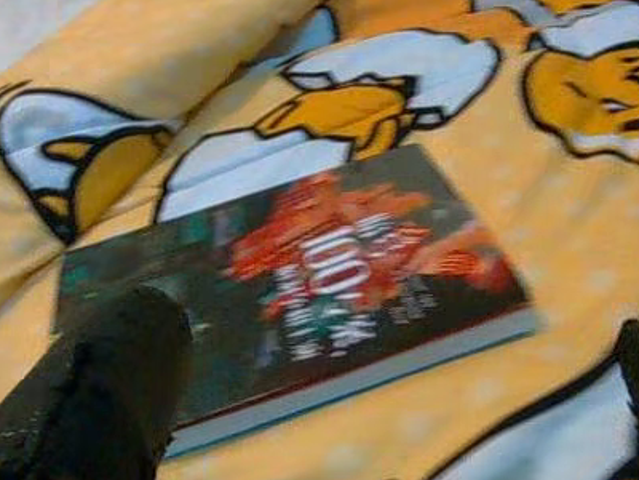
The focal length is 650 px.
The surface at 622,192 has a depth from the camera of 0.294 metres.
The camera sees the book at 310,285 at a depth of 0.287 metres.
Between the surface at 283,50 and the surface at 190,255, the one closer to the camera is the surface at 190,255.
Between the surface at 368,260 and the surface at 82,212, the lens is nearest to the surface at 368,260.
